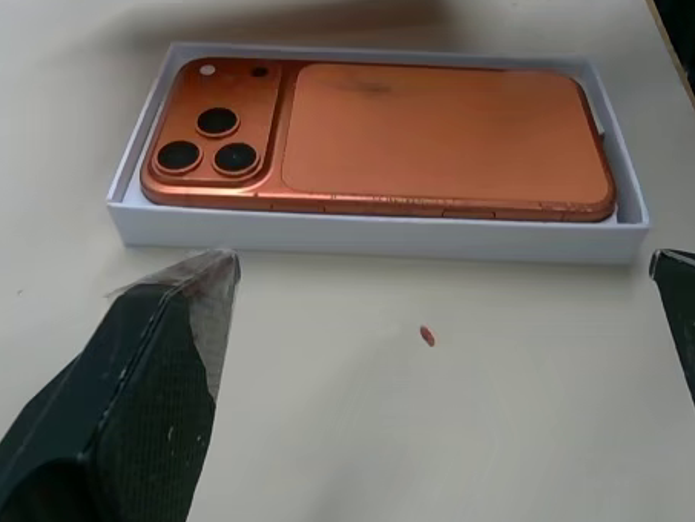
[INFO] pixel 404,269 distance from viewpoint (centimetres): 20.9
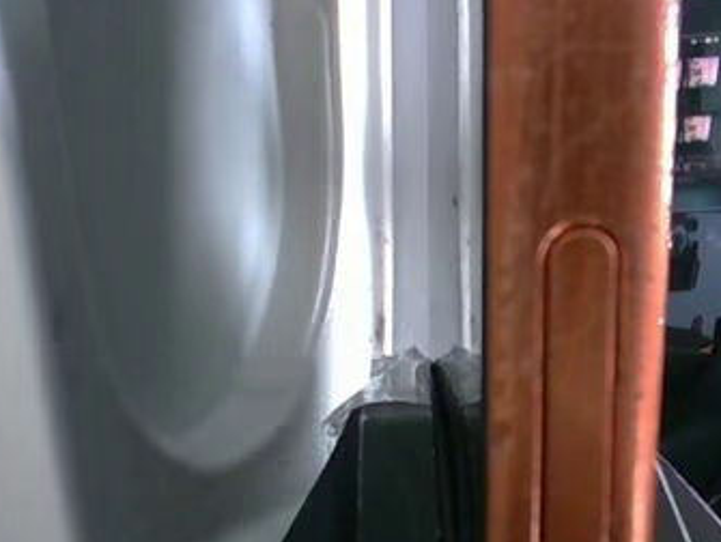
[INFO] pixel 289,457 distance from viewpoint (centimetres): 12.5
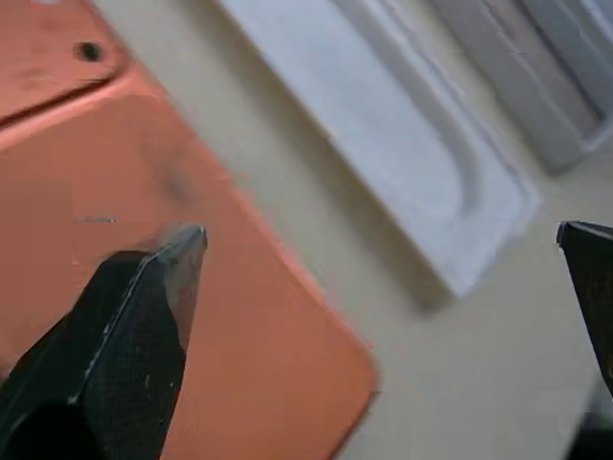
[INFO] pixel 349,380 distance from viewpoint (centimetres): 16.2
